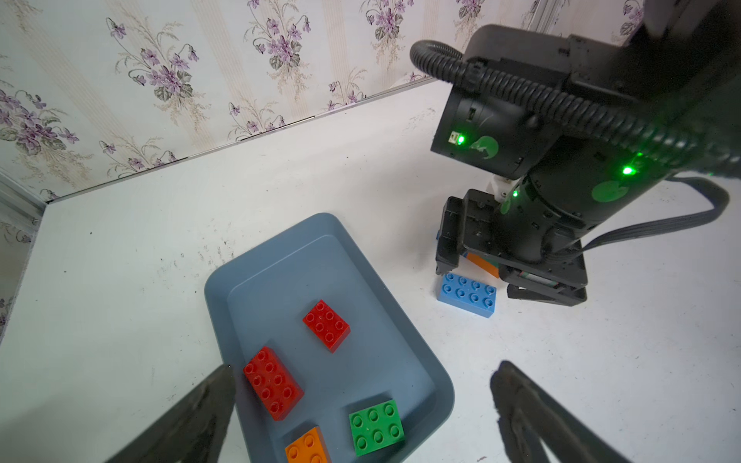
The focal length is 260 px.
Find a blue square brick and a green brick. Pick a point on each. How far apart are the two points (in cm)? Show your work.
Blue square brick: pixel (464, 293), depth: about 31.3 cm
Green brick: pixel (376, 428), depth: about 24.8 cm
Offset across the image: about 15.1 cm
Depth offset = 31.3 - 24.8 = 6.5 cm
Total distance = sqrt(offset across the image^2 + depth offset^2) = sqrt(15.1^2 + 6.5^2) = 16.4 cm
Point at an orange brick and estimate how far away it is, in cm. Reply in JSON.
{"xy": [310, 444], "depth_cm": 24.4}
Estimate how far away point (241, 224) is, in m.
0.42
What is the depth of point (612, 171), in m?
0.13
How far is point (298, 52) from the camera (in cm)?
52.3
